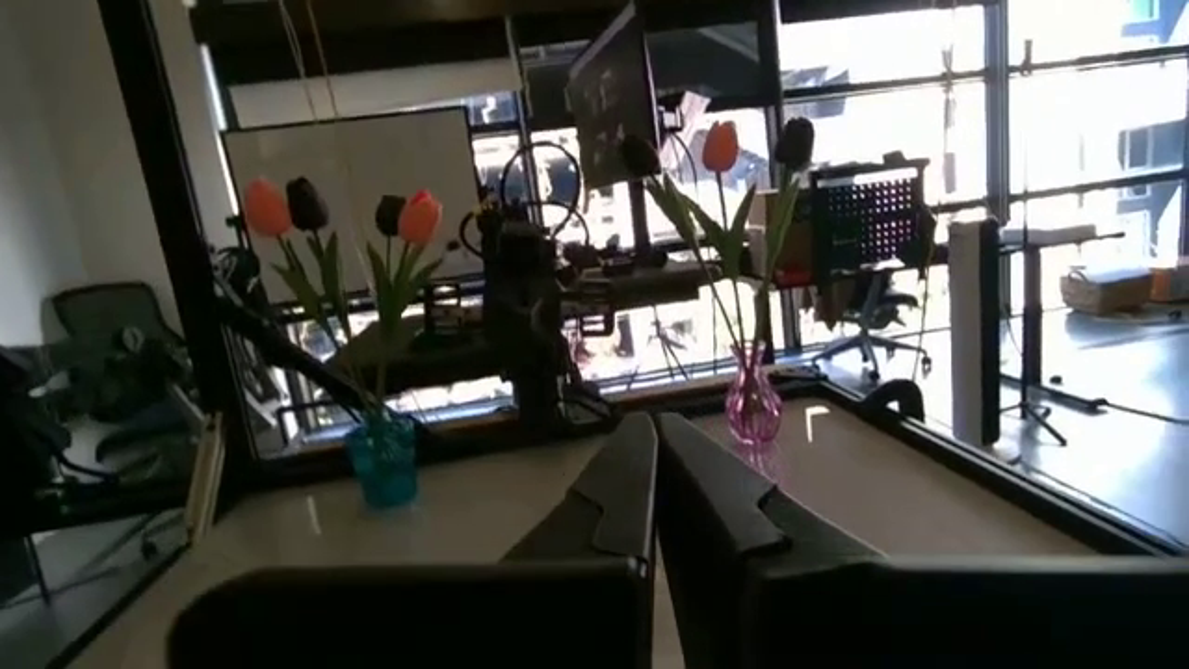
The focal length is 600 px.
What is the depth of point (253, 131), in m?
2.92
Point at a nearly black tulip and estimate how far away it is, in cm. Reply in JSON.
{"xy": [794, 145], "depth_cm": 57.2}
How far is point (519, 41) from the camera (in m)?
3.43
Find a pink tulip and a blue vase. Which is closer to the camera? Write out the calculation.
Pink tulip: at (266, 210), depth ≈ 50.6 cm
Blue vase: at (381, 443), depth ≈ 62.3 cm
Depths: 50.6 < 62.3
Closer to the camera: pink tulip
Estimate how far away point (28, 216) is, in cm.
285.1
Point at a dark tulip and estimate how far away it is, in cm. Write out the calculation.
Location: (307, 205)
Edge pixels: (300, 177), (313, 231)
Span in the image = √((313 − 300)² + (231 − 177)²) = 56 px
Real span ≈ 4.7 cm
Depth = focal length × real span ÷ span in the image = 600 × 4.7 ÷ 56 = 50.4 cm
